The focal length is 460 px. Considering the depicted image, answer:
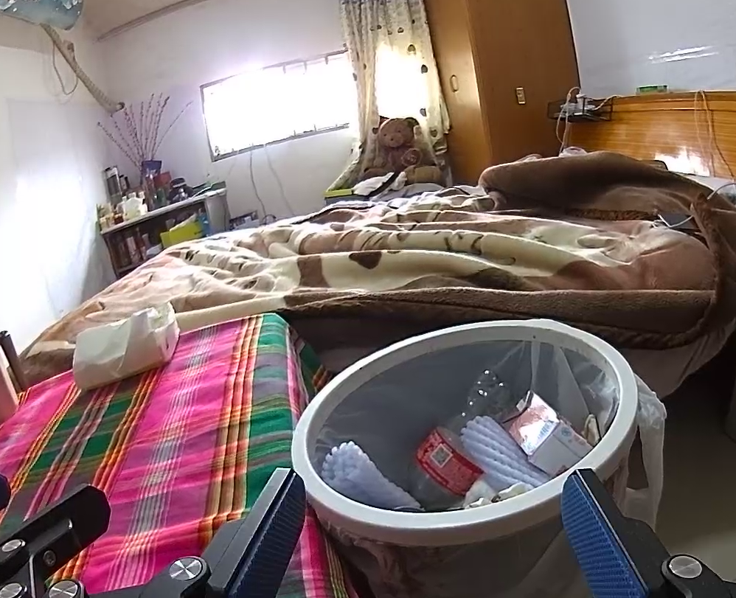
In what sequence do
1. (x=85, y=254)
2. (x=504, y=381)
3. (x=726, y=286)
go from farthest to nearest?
1. (x=85, y=254)
2. (x=726, y=286)
3. (x=504, y=381)

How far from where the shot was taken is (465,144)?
93.94 inches

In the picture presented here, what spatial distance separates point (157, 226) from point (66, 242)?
65.3 cm

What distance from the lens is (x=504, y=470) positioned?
0.892 feet

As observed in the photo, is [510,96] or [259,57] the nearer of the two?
[510,96]

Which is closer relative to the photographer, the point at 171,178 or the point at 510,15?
the point at 510,15

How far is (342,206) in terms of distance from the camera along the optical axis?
6.020 ft

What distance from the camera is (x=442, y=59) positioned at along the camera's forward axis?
242.2 centimetres

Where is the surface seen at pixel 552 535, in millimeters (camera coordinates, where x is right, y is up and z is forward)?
(95, -123, 201)

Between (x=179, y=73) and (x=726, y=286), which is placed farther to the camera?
(x=179, y=73)

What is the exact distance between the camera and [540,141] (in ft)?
6.645

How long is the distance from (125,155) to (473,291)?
2.780 meters

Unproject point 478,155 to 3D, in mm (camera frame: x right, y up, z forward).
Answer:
(542, 748, 2219)

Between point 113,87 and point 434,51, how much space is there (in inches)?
81.97

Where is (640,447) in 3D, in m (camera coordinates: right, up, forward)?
(0.180, -0.096, 0.252)

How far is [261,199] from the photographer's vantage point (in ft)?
9.237

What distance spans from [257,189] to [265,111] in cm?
50.9

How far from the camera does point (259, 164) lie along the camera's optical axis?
2769 mm

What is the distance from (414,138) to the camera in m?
2.643

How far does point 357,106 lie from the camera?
2604 mm

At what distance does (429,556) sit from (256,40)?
3.040m

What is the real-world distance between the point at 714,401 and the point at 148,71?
11.001ft

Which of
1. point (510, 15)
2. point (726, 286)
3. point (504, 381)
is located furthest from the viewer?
point (510, 15)
